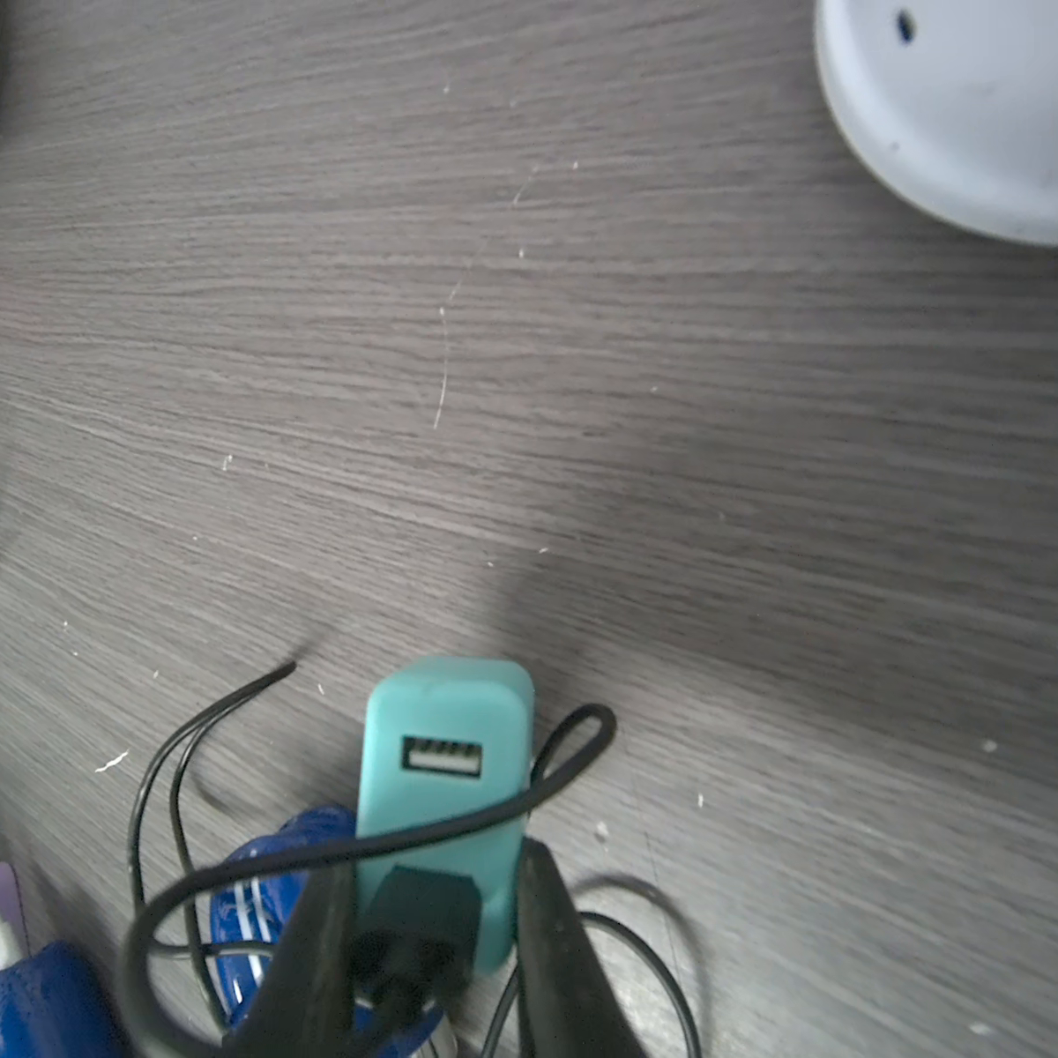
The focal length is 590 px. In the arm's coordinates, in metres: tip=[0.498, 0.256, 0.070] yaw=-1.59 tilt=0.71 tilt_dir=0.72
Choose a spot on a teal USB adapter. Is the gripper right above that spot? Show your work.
Teal USB adapter: pixel (445, 789)
Going straight down, the gripper lands at: (465, 870)
Error right in the picture ~ 0.001 m
Error up in the picture ~ 0.014 m
Picture right, in the arm's axes = (cos(yaw), sin(yaw)) = (cos(-1.59), sin(-1.59)) = (-0.019, -1.000)
Picture up, in the arm's axes = (-sin(yaw), cos(yaw)) = (1.000, -0.019)
Move = error right * picture right + error up * picture up = 0.001 * (-0.019, -1.000) + 0.014 * (1.000, -0.019) = (0.014, -0.001) m
New position = tip + move = (0.498, 0.256) + (0.014, -0.001) = (0.512, 0.255) m
Length of the move = sqrt(0.014**2 + (-0.001)**2) = 0.014 m
Lined up (within 0.02 m)? 0.014 < 0.02, so yes
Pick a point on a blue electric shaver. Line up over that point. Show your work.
Blue electric shaver: pixel (248, 914)
Going straight down, the gripper lands at: (465, 870)
Error right in the picture ~ -0.078 m
Error up in the picture ~ -0.040 m
Picture right, in the arm's axes = (cos(yaw), sin(yaw)) = (cos(-1.59), sin(-1.59)) = (-0.019, -1.000)
Picture up, in the arm's axes = (-sin(yaw), cos(yaw)) = (1.000, -0.019)
Move = error right * picture right + error up * picture up = -0.078 * (-0.019, -1.000) + (-0.040) * (1.000, -0.019) = (-0.039, 0.079) m
New position = tip + move = (0.498, 0.256) + (-0.039, 0.079) = (0.459, 0.335) m
Length of the move = sqrt((-0.039)**2 + 0.079**2) = 0.088 m
Lined up to begin with (within 0.02 m)? 0.088 >= 0.02, so no
